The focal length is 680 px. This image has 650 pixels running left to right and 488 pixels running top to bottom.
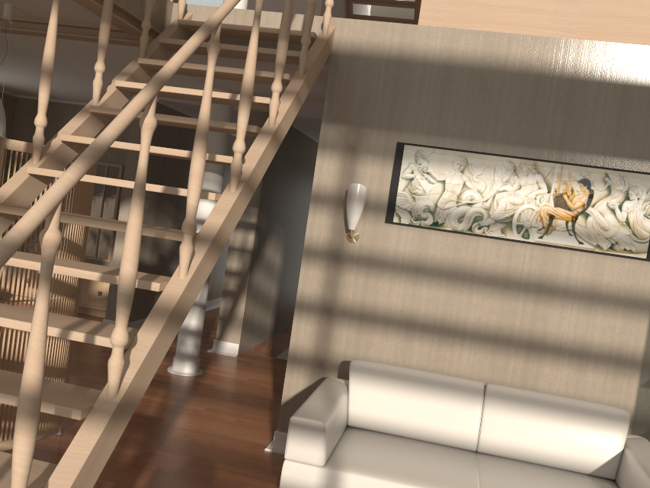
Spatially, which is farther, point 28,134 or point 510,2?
point 28,134

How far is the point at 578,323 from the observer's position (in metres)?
3.89

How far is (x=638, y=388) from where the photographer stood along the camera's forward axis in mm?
3827

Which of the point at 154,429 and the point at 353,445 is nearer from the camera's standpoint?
the point at 353,445

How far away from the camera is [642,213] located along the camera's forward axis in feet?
12.5

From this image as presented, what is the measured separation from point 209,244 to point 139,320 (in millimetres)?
4838

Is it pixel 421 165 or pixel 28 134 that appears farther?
pixel 28 134

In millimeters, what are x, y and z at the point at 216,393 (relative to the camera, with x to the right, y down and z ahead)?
(-848, 1165, 5263)

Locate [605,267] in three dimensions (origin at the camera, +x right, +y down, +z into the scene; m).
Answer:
(1.60, 0.13, 3.85)

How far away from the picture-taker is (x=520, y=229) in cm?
392

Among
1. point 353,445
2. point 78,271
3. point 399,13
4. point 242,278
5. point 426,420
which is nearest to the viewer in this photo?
point 78,271

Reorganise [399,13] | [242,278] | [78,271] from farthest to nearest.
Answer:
[399,13], [242,278], [78,271]

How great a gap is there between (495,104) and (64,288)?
2.65m

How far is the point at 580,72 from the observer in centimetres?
386

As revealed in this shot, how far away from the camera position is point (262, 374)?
239 inches

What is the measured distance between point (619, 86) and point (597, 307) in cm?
126

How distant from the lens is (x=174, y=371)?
5.69 metres

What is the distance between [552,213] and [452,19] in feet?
4.45

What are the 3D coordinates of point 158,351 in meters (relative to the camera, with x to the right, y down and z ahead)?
(-0.55, 0.36, 2.25)

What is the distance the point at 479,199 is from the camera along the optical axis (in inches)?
156

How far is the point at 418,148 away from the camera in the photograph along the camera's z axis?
403 cm

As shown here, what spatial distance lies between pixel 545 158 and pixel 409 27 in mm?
1118

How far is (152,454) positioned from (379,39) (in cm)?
278
